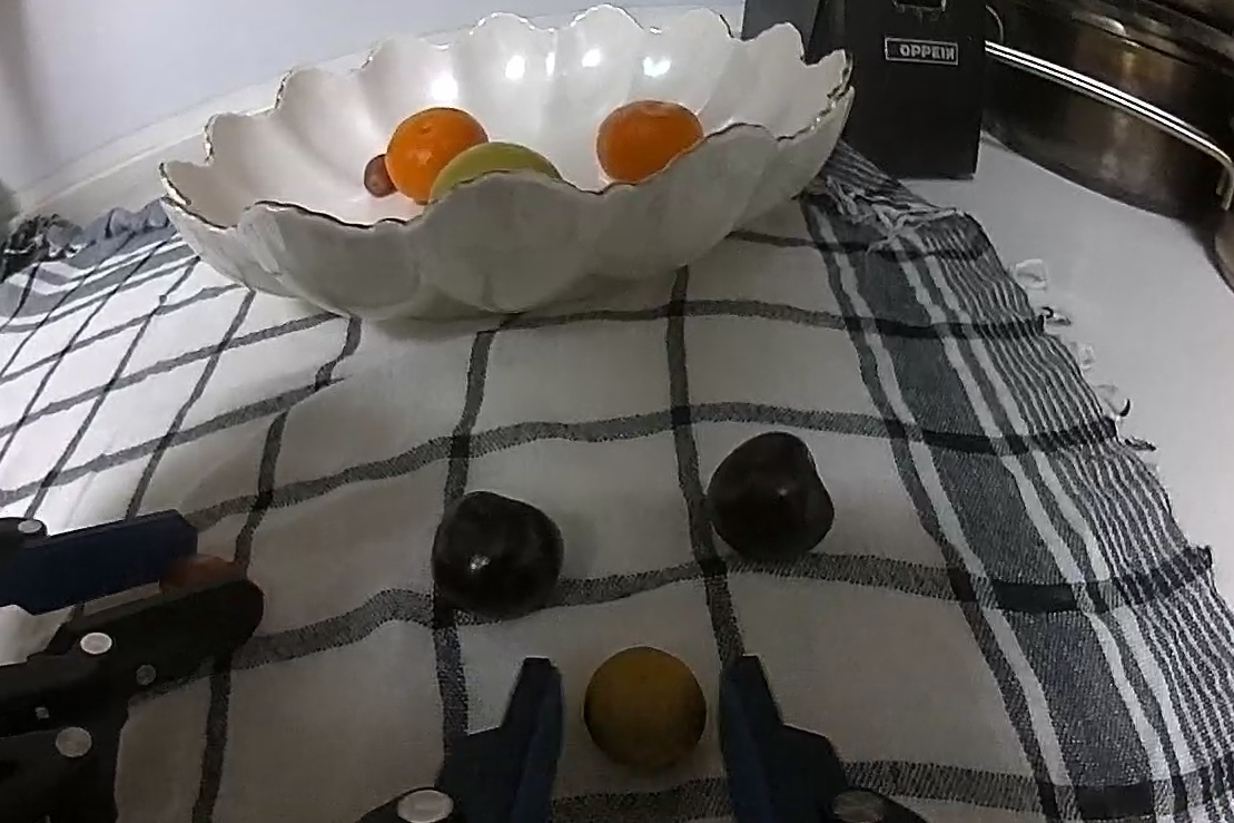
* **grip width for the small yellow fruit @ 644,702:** 0.022 meters
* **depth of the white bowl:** 0.145 meters
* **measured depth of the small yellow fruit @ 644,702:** 0.117 meters
